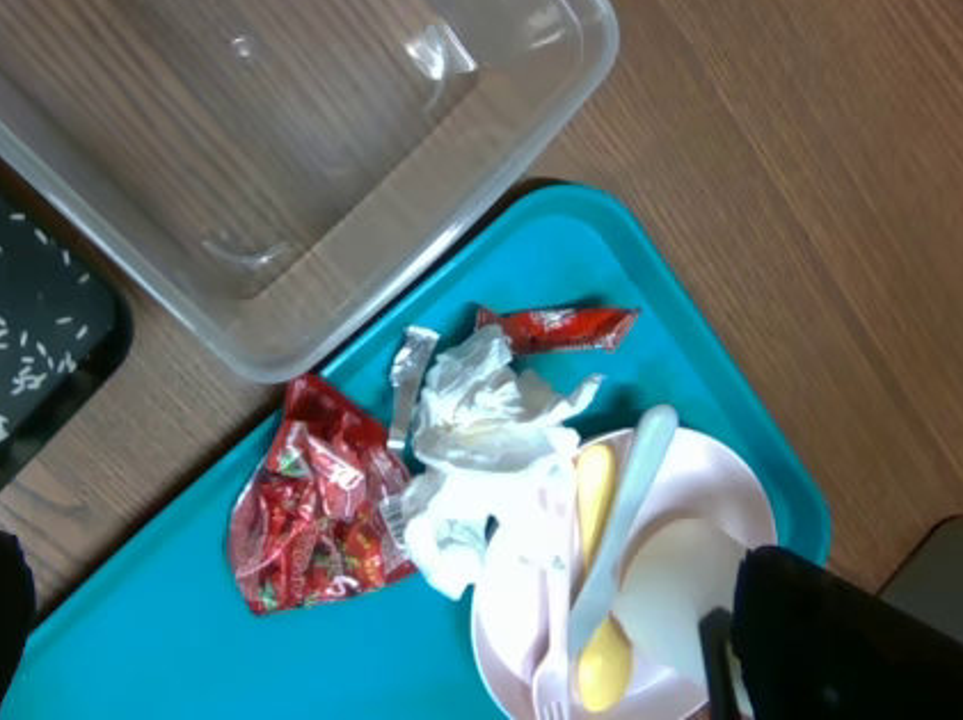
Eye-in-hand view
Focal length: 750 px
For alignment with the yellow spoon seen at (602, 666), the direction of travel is right.
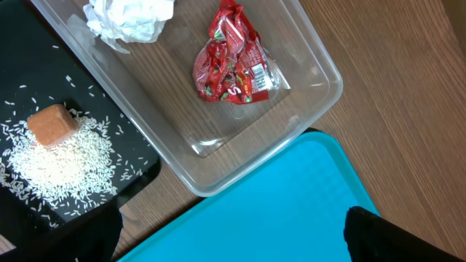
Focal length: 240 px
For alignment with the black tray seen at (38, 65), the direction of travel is left.
